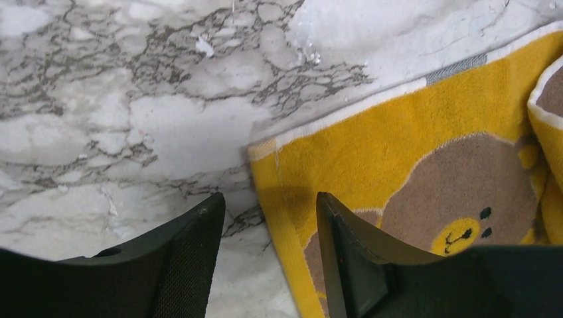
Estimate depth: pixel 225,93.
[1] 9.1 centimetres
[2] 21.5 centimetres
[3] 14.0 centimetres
3
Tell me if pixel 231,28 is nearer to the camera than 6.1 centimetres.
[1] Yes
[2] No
2
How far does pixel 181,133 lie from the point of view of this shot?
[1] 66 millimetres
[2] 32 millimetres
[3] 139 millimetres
3
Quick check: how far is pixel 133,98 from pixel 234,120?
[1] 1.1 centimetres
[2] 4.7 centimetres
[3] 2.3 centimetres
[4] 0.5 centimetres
2
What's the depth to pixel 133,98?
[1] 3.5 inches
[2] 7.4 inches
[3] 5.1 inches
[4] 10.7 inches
3
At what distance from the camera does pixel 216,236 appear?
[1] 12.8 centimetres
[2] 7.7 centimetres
1
